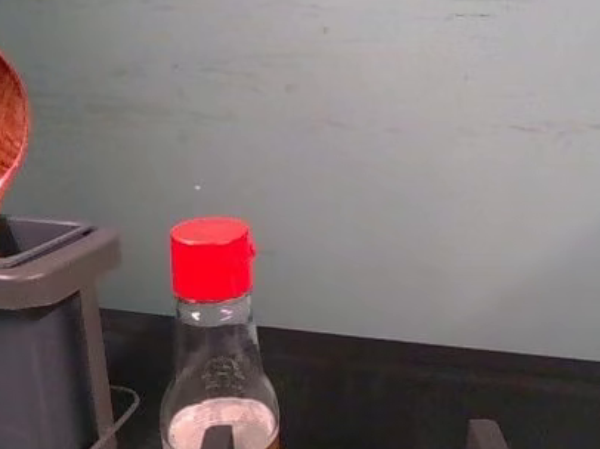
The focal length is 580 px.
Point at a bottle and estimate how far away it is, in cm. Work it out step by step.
Pixel: (220, 387)
Endpoints: (162, 399), (274, 398)
Size in the image = √((274 - 162)² + (399 - 398)²) = 112 px
Real size ≈ 4.4 cm
Depth = focal length × real size / size in the image = 580 × 4.4 / 112 = 22.8 cm
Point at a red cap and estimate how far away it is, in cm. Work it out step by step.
Pixel: (212, 247)
Endpoints: (172, 259), (251, 259)
Size in the image = 251 - 172 = 79 px
Real size ≈ 2.8 cm
Depth = focal length × real size / size in the image = 580 × 2.8 / 79 = 20.6 cm
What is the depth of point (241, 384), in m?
0.219
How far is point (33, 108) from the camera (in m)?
0.824
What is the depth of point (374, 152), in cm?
74.7
